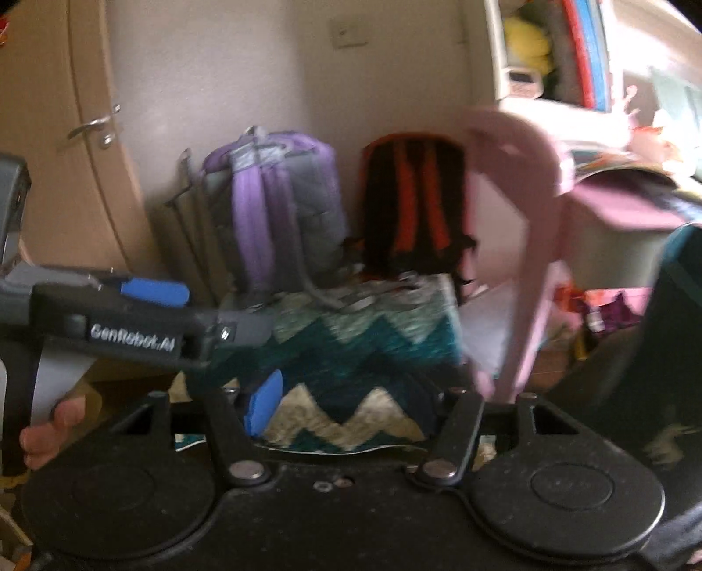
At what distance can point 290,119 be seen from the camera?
0.706 metres

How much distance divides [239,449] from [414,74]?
79.3 centimetres

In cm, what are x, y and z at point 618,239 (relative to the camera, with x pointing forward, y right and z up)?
(23.4, 26.7, 5.8)

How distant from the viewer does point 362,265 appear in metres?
0.748

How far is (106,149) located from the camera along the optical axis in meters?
0.685

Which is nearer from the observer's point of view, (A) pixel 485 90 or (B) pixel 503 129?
(B) pixel 503 129

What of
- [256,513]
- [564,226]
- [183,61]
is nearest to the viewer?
[256,513]

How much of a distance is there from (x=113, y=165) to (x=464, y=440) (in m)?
1.053

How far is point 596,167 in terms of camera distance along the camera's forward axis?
26.6 cm

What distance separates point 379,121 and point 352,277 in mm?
380

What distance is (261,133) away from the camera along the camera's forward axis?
570 mm

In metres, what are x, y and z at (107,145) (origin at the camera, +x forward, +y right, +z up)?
(0.675, -0.687, 0.441)

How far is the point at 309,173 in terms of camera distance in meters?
0.614

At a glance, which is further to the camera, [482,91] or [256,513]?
[482,91]

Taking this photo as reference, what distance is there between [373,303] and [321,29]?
670mm

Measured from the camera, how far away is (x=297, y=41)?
59.1cm

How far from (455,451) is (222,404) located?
6.0 centimetres

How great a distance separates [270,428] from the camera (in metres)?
0.582

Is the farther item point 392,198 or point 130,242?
point 130,242

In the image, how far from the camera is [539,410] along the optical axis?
0.076 m

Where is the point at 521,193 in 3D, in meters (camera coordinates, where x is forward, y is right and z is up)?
(0.404, 0.253, 0.152)

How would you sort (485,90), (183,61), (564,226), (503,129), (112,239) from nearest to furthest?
(564,226), (503,129), (485,90), (183,61), (112,239)

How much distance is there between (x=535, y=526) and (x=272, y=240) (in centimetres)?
66.1
